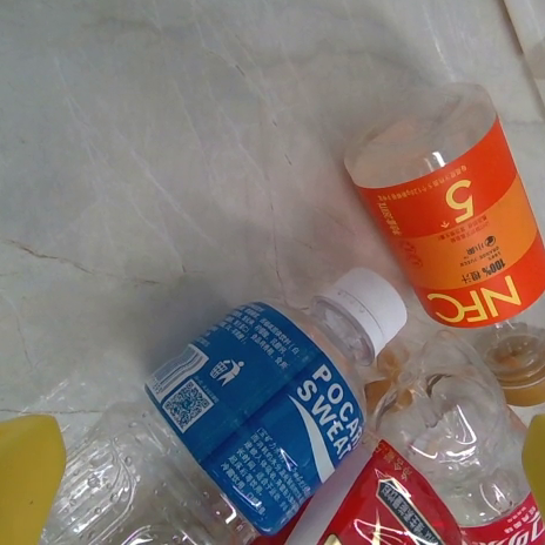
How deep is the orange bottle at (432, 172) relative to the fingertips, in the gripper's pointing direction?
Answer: Approximately 89 millimeters
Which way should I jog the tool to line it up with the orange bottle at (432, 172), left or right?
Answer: Right
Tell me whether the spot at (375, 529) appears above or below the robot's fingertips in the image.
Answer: Below
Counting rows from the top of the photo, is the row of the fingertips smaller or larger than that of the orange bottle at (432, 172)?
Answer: Larger
